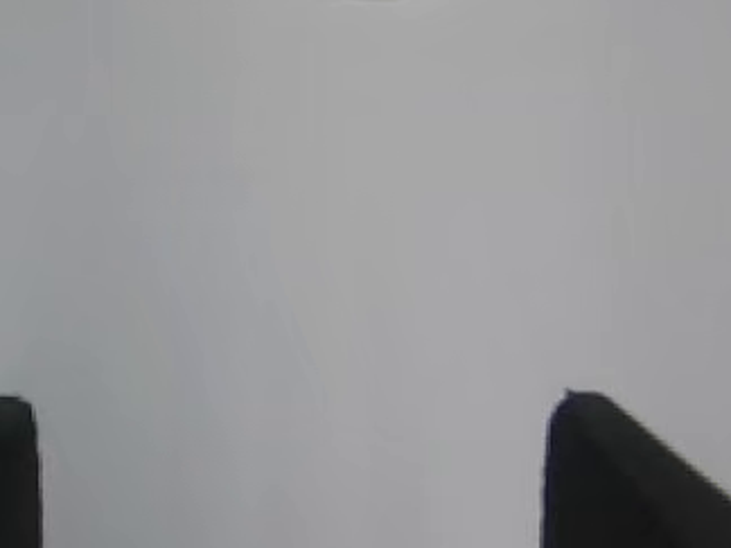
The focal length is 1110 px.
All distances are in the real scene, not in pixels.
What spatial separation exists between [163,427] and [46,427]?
1.57 inches

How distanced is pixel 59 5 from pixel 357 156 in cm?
16.2

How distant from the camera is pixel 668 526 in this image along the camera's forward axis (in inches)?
3.62

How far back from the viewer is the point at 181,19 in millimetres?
484

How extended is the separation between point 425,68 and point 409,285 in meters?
0.110

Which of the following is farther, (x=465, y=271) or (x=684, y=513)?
(x=465, y=271)

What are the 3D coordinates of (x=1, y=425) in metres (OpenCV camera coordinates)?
(-0.035, 0.015, 0.106)

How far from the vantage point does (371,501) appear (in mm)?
362

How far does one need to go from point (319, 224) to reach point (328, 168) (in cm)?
2.8

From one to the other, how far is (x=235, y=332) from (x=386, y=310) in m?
0.055

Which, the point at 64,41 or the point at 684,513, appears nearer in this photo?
the point at 684,513

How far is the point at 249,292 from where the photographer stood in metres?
0.404

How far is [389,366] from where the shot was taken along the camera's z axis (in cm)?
38.8

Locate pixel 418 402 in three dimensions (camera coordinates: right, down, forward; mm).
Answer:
(17, 43, 381)

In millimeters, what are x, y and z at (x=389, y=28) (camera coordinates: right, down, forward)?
(11, -108, 481)

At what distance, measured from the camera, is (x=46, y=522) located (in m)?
0.356

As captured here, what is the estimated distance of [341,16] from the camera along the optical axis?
1.590ft

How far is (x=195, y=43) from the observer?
18.68 inches

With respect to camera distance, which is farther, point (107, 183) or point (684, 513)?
point (107, 183)

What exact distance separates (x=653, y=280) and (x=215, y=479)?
0.170 meters

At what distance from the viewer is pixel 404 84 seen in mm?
463
